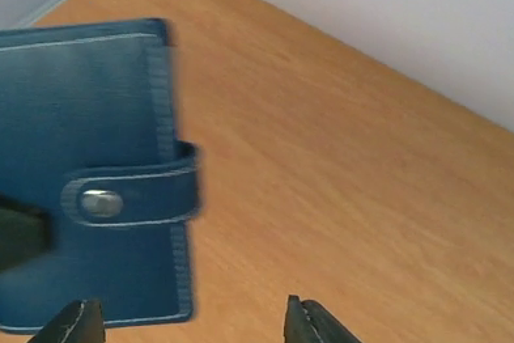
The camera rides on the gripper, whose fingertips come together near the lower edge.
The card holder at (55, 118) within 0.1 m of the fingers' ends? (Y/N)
Y

